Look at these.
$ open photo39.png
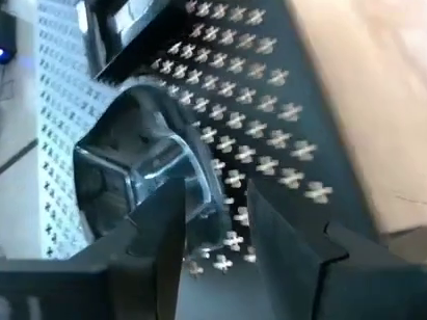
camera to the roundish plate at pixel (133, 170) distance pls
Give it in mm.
Depth: 139 millimeters.
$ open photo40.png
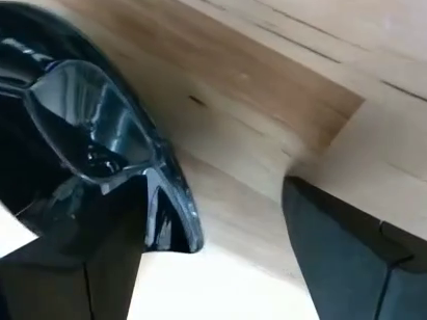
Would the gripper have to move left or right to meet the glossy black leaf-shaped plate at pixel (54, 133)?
From what I can see, left.
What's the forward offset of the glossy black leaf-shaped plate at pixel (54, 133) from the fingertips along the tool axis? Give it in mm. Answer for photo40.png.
6 millimeters forward.
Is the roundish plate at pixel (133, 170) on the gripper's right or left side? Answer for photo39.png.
Should be left.
